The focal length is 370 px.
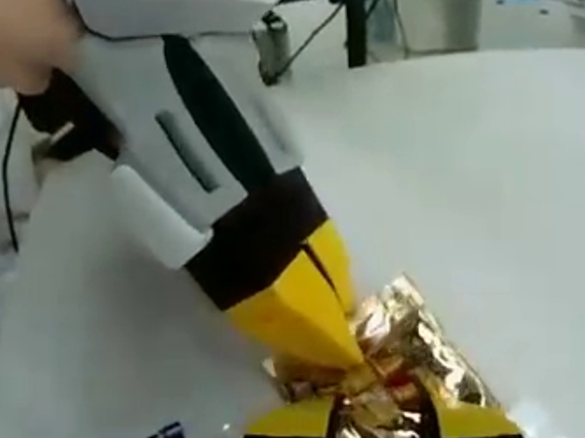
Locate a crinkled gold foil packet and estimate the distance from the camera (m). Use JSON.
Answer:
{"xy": [391, 375], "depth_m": 0.123}

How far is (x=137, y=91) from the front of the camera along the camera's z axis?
3.58 inches

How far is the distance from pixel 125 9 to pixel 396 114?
0.282 meters

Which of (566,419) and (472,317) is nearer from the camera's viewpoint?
(566,419)

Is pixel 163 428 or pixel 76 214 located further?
pixel 76 214

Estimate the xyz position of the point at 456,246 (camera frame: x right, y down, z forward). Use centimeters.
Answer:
(8.3, 1.4, 17.6)

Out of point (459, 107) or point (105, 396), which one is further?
point (459, 107)

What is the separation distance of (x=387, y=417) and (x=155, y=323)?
0.382 feet

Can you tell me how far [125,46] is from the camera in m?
0.089

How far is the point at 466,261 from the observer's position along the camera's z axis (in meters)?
0.165

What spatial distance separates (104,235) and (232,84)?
16.9 centimetres

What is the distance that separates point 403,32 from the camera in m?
3.173

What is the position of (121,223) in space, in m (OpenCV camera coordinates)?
(-0.123, 0.002, 0.247)

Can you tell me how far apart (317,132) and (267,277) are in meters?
0.226

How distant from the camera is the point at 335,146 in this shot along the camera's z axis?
0.281 meters

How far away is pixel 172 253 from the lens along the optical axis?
0.094m

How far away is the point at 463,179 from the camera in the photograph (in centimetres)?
22.3

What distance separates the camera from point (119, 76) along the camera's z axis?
0.287ft
